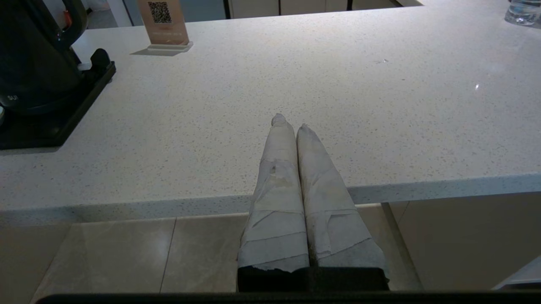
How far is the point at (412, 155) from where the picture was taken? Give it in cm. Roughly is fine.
Roughly 34 cm.
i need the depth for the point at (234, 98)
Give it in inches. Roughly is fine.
The depth is 18 in.
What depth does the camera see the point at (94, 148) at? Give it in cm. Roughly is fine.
Estimated at 39 cm.
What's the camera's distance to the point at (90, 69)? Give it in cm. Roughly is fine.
The point at (90, 69) sits about 51 cm away.
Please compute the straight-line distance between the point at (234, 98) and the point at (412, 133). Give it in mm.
~276 mm
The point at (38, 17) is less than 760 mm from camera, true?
yes
